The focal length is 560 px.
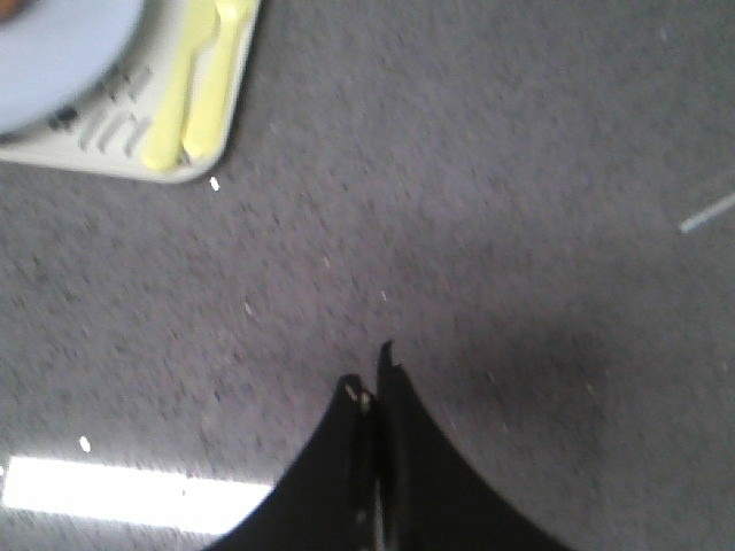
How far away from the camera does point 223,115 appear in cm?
36.0

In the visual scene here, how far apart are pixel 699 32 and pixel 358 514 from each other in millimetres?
455

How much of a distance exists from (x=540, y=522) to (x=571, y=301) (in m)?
0.131

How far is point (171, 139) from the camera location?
355mm

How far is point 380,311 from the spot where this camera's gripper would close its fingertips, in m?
0.230

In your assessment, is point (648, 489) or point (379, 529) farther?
point (648, 489)

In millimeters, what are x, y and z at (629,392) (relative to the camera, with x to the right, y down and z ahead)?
(160, 78, 343)

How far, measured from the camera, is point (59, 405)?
1.062 feet

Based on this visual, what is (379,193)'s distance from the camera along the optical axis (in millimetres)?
364

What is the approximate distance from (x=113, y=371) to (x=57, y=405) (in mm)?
34

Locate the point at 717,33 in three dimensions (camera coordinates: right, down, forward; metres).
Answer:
(0.252, -0.163, 0.406)

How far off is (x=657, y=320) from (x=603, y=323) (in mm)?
34

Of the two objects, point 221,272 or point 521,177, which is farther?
point 521,177

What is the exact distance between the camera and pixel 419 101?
381mm

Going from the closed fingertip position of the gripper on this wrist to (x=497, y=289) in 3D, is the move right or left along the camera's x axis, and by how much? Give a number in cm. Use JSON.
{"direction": "right", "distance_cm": 8.1}

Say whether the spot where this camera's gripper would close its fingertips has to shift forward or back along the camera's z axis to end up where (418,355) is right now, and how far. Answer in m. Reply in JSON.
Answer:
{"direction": "forward", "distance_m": 0.225}

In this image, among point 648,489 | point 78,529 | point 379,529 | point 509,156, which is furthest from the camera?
point 509,156

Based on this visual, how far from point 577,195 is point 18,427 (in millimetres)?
363

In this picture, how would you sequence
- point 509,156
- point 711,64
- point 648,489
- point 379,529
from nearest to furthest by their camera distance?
point 379,529, point 648,489, point 509,156, point 711,64

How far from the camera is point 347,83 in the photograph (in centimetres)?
38.2

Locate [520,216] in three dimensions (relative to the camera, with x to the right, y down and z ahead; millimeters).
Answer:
(101, -30, 366)

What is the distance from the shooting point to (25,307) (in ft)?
1.094

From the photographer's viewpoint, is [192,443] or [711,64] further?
[711,64]

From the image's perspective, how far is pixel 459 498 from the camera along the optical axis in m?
0.071

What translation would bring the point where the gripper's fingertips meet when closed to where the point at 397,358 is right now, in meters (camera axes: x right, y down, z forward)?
(0.018, 0.026, 0.224)

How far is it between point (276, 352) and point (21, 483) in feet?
0.506

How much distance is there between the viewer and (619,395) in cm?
34.3
